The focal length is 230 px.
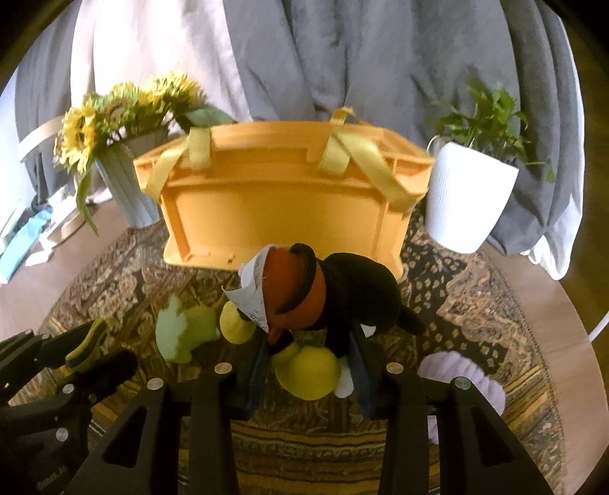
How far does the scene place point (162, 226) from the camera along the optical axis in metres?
0.346

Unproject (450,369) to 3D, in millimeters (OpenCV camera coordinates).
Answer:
(100, 76, 130)

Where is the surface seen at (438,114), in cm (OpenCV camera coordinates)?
(24.8, -27.9, 33.1)

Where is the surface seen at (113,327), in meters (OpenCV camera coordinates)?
(-0.219, 0.074, 0.189)

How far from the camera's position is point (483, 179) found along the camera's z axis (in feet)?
0.726

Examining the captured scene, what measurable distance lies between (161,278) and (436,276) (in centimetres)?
34.2

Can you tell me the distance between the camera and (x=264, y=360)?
94 mm

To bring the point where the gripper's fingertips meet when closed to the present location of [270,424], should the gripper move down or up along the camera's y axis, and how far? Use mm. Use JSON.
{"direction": "down", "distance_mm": 83}

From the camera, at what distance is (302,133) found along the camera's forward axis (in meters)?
0.311

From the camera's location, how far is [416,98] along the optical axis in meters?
0.349

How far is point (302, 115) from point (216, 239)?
0.284m

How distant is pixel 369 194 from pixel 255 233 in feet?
0.388

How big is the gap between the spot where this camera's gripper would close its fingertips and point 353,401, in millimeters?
83

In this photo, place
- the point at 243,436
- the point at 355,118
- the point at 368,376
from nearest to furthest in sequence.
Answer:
the point at 368,376
the point at 243,436
the point at 355,118

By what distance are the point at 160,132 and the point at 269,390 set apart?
38.8cm

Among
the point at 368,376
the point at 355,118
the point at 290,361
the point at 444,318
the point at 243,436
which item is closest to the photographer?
the point at 368,376

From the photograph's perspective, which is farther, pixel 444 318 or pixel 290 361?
pixel 444 318

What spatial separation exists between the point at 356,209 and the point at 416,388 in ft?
0.541

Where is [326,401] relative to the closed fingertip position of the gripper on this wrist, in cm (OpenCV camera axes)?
(1.3, 7.0, 2.8)

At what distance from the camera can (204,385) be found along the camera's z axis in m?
0.067

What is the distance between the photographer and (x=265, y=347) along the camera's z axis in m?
0.097

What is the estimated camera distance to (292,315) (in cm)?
10.1

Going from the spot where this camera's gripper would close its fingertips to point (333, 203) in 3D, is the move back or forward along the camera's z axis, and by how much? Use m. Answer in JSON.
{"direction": "forward", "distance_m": 0.072}

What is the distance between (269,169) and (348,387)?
0.168 meters

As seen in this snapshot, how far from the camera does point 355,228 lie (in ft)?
0.716
